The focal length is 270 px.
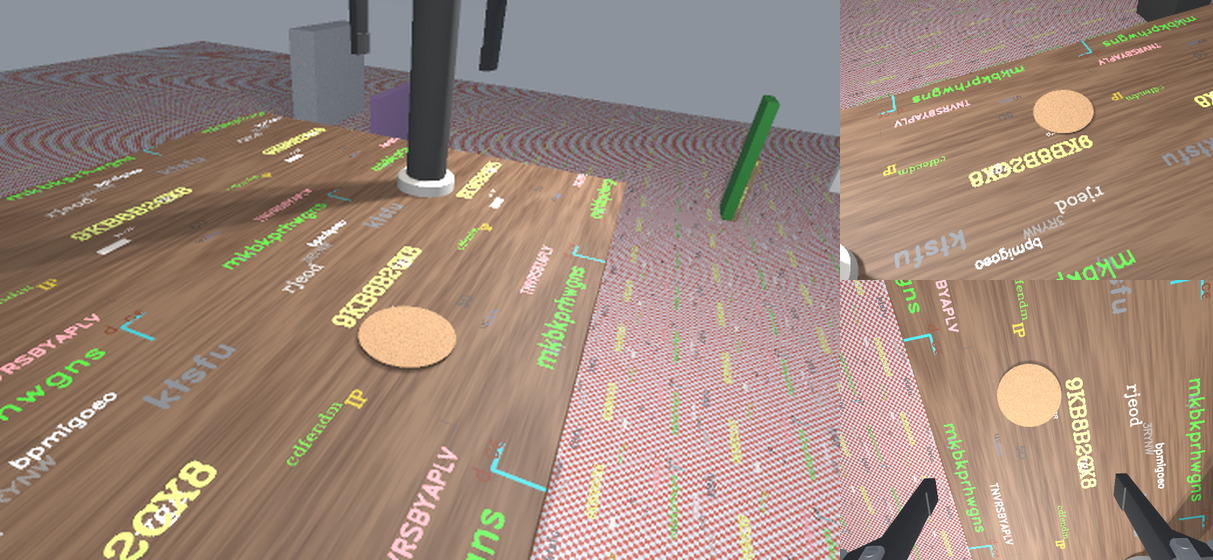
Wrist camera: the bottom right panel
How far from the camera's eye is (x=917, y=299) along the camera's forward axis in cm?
35.4

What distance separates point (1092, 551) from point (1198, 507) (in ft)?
0.624

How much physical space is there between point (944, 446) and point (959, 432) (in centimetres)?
3.5

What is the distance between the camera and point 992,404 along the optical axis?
15.55 inches

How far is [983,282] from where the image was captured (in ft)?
1.136

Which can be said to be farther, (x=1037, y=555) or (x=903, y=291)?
(x=1037, y=555)

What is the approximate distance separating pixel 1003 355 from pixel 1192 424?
11.64 inches

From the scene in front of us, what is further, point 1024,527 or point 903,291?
point 1024,527

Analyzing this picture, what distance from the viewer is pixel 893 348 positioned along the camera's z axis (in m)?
1.042

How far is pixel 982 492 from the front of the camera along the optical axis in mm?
440

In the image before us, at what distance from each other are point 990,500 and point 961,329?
0.892 ft

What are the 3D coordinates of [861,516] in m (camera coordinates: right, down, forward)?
(-0.798, 0.466, 1.285)

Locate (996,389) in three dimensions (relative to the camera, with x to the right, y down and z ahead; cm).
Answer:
(-4.4, -4.4, 38.8)

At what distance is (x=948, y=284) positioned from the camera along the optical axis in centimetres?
34.8

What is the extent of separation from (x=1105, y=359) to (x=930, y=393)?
25.7cm

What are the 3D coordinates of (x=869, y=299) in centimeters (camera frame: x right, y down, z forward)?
(-58.9, -45.2, 99.0)

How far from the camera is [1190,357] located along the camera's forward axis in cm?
36.8

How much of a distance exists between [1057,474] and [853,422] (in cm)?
107.0

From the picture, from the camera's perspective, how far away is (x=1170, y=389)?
0.381 m

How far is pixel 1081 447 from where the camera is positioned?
412 mm
